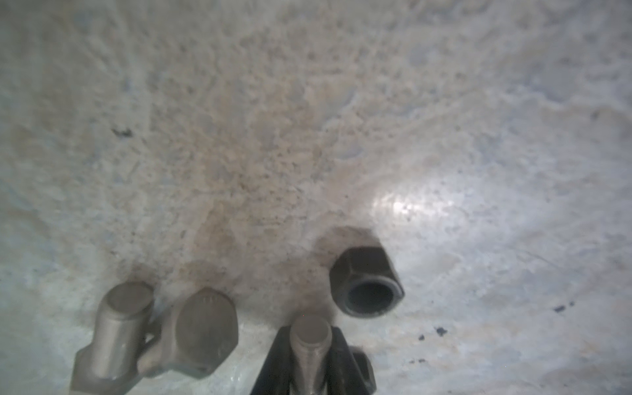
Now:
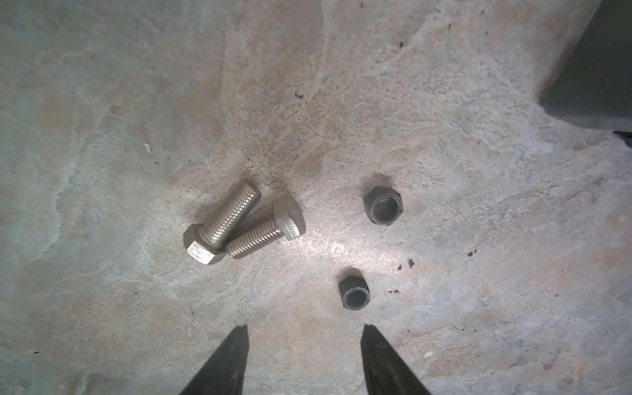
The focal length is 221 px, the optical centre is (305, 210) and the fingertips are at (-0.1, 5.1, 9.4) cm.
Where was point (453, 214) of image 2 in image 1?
[522, 261]
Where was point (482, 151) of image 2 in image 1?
[604, 133]
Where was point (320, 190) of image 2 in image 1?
[249, 270]
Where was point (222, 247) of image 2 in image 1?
[132, 369]
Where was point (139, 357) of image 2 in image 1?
out of view
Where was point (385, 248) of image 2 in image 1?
[391, 321]
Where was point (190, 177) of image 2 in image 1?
[54, 288]
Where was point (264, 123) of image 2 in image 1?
[97, 197]
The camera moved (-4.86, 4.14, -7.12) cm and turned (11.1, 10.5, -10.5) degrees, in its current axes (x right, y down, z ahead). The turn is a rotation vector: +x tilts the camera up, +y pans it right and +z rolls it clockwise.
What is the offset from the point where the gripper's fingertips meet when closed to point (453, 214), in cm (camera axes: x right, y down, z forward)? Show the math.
In image 1: (522, 261)
Lens distortion: small
Without the rotation = (522, 261) rotated by (-11.1, -10.5, 10.5) degrees = (452, 331)
Shift in y = 331 − 214 = 117 px
Pixels from centre = 331 − 210 = 121 px
Depth = (focal length × move down − pixels from centre × move ahead) / shift = (221 × 4.14 − 121 × (-7.12)) / 117 = (914.94 − (-861.52)) / 117 = 1776.46 / 117 = 15.2 cm
Right of the camera = (x − centre x) × depth / focal length = (453 − 305) × 15.2 / 221 = 10.2 cm
Down from the camera = (y − centre y) × depth / focal length = (214 − 210) × 15.2 / 221 = 0.3 cm
Offset = (right, down, depth) − fingertips = (10.2, 0.3, 15.2) − (-0.1, 5.1, 9.4) = (10.3, -4.8, 5.8) cm
Between the fingers? no
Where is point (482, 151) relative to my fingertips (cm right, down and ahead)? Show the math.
In image 1: (604, 133)
Lens distortion: small
Without the rotation = (604, 133) rotated by (-11.1, -10.5, 10.5) degrees = (510, 228)
Shift in y = 228 − 151 = 77 px
Pixels from centre = 228 − 210 = 18 px
Depth = (focal length × move down − pixels from centre × move ahead) / shift = (221 × 4.14 − 18 × (-7.12)) / 77 = (914.94 − (-128.16)) / 77 = 1043.1 / 77 = 13.5 cm
Right of the camera ≈ 10.9 cm
Down from the camera ≈ -3.4 cm
Offset = (right, down, depth) − fingertips = (10.9, -3.4, 13.5) − (-0.1, 5.1, 9.4) = (11.0, -8.5, 4.1) cm
Between the fingers? no
